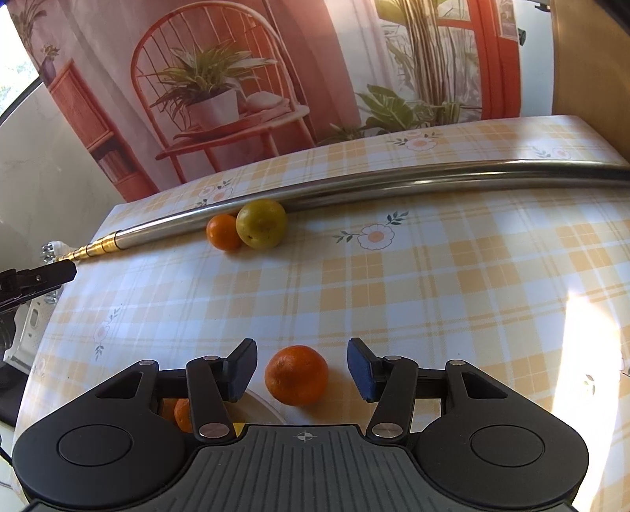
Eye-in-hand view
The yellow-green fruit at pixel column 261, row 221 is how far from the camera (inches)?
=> 9.8 inches.
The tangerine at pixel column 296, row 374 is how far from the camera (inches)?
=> 6.4 inches.
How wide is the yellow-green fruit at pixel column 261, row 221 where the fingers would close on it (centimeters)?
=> 4.6 centimeters.
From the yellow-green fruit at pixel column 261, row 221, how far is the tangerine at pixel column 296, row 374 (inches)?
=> 5.5 inches.
